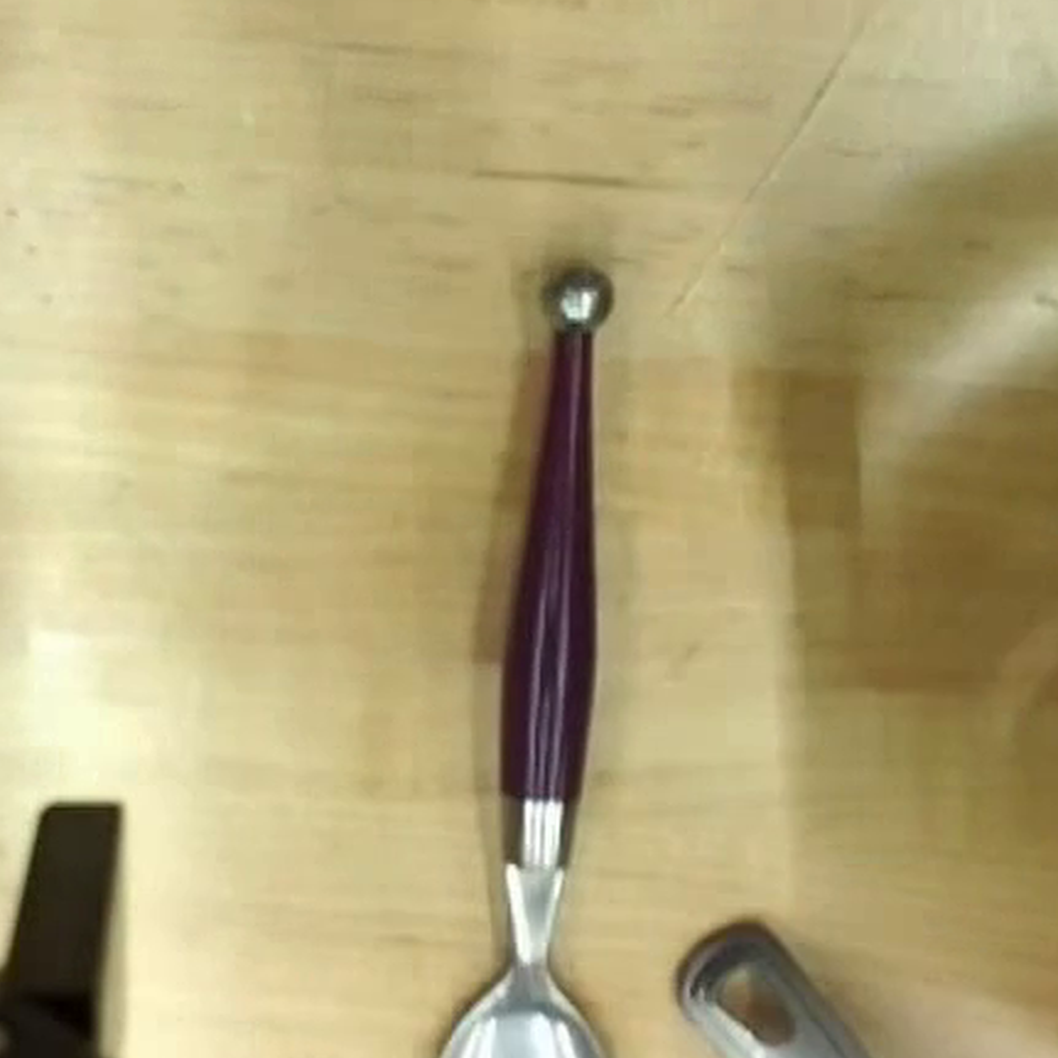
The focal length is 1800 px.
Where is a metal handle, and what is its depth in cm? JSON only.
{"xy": [551, 654], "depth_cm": 29.1}
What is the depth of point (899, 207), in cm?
27.8
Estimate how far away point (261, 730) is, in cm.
29.9
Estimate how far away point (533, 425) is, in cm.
28.7
